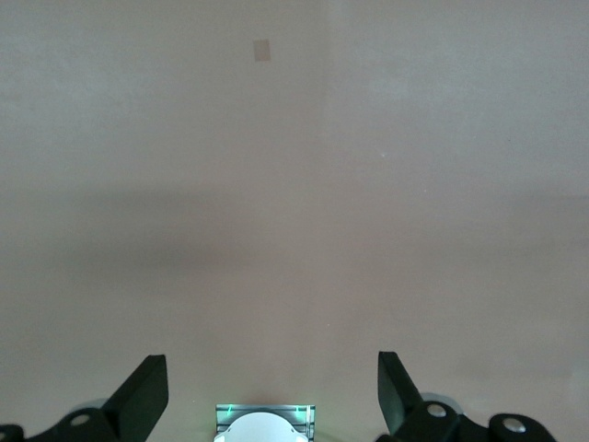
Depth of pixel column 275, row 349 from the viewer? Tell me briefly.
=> The depth of pixel column 275, row 349 is 26.2 inches.
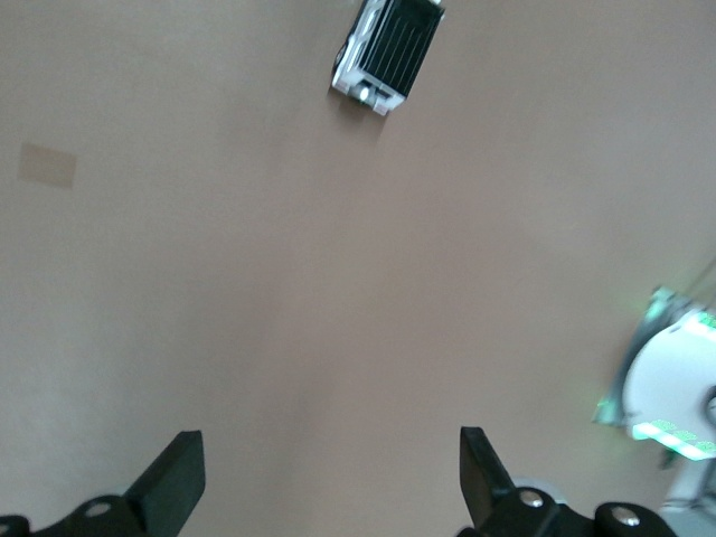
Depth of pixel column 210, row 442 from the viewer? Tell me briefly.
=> The depth of pixel column 210, row 442 is 14.6 inches.
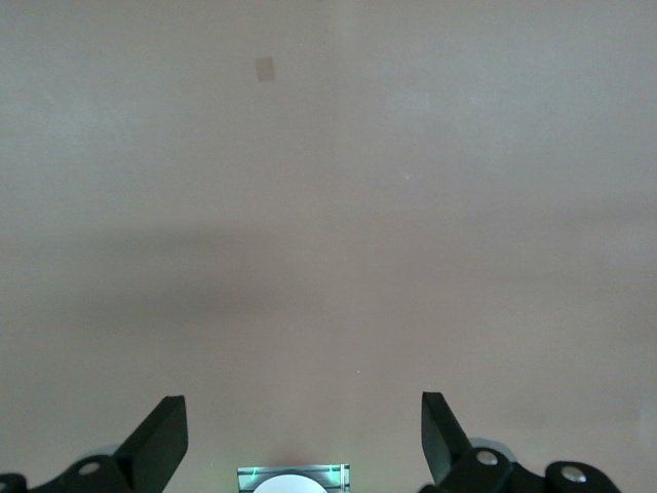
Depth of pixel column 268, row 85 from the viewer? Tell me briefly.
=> The depth of pixel column 268, row 85 is 21.3 inches.
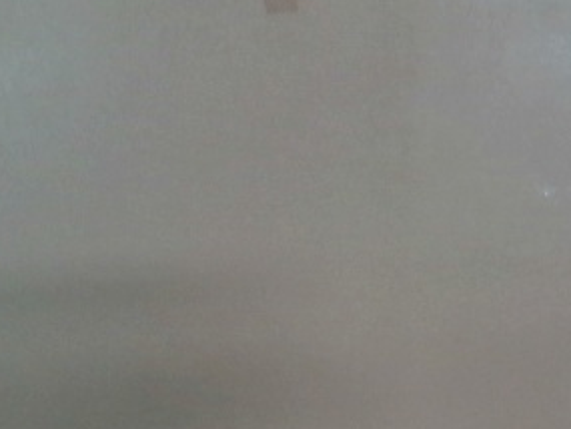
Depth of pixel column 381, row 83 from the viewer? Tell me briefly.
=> The depth of pixel column 381, row 83 is 22.5 inches.
